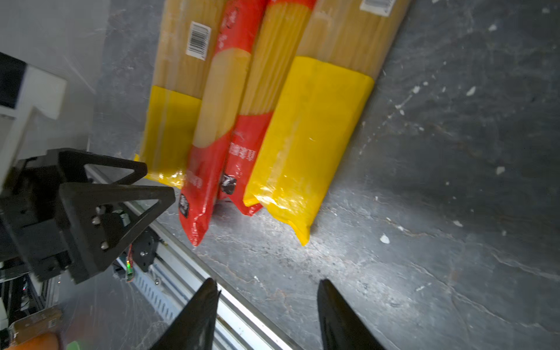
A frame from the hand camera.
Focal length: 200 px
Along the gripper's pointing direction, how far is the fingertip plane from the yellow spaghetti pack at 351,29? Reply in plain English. Ignoring sideways offset, the yellow spaghetti pack at 351,29 is ahead of the fingertips along the tool axis by 14.8 cm.
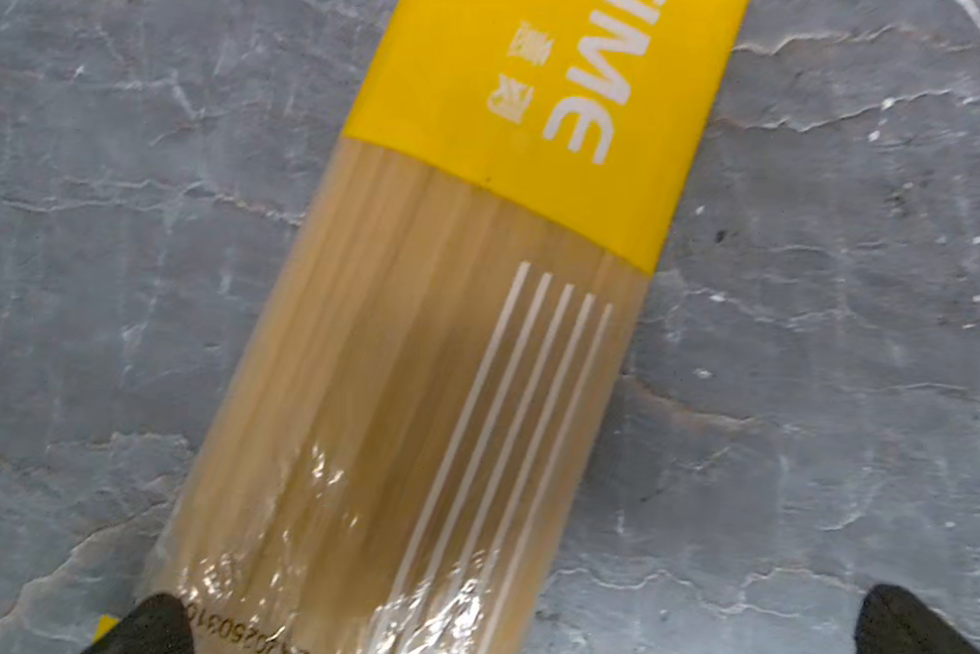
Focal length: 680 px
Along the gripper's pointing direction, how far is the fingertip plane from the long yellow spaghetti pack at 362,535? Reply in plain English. Ignoring sideways offset, the long yellow spaghetti pack at 362,535 is ahead of the fingertips along the tool axis by 4.0 cm.
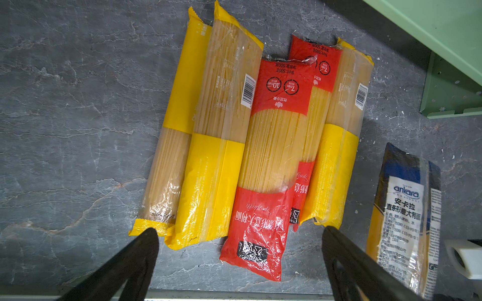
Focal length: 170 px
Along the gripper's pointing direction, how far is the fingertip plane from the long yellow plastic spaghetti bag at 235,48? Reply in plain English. Ignoring sideways offset, the long yellow plastic spaghetti bag at 235,48 is ahead of the fingertips along the tool axis by 17.3 cm.
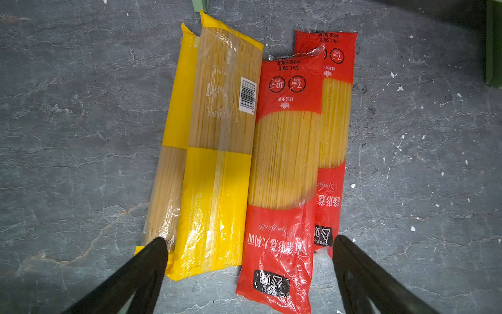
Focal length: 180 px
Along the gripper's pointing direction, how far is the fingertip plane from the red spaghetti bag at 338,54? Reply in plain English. Ignoring sideways offset, the red spaghetti bag at 338,54 is ahead of the fingertips along the tool axis by 20.6 cm.
